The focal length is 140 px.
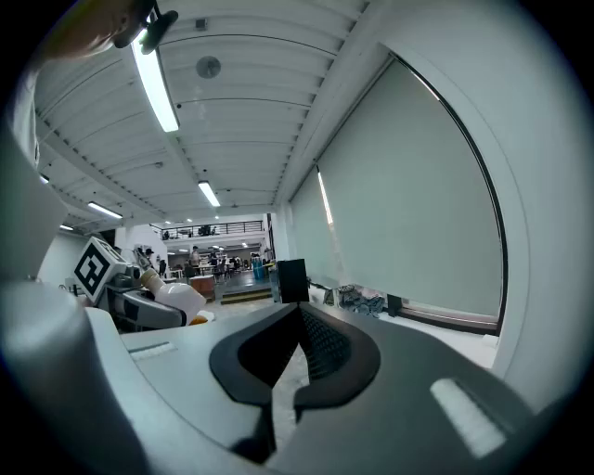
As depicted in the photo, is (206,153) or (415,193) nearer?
(415,193)

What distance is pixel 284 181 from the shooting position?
10.110ft

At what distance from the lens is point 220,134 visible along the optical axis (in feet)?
5.308

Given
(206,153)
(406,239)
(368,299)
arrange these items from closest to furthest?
(406,239) < (368,299) < (206,153)

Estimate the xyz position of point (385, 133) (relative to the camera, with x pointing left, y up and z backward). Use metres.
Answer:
(-0.760, 0.874, -0.944)

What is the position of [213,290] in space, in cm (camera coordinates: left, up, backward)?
(257.6, -175.6, -372.2)

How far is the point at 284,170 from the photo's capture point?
2873 mm

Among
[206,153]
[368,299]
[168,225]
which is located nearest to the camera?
[368,299]

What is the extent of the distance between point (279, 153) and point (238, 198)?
6.766ft

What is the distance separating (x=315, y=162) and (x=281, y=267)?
1.797 metres

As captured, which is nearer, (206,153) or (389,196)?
(389,196)

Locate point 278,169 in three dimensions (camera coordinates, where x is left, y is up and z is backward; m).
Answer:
(0.412, 1.367, -2.805)

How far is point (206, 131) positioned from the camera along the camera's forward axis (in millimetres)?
1472

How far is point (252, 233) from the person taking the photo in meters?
5.098

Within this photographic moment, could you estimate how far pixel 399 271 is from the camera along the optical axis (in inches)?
39.85

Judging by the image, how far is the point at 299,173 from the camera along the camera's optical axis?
101.00 inches

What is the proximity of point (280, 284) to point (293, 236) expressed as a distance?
1.916 m

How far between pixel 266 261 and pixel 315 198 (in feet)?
12.081

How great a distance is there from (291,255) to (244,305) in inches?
70.45

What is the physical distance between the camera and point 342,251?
180.8cm

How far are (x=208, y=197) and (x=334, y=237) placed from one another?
271.2 cm

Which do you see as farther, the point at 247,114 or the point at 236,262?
the point at 236,262

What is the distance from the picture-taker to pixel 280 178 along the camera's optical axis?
3.190 m
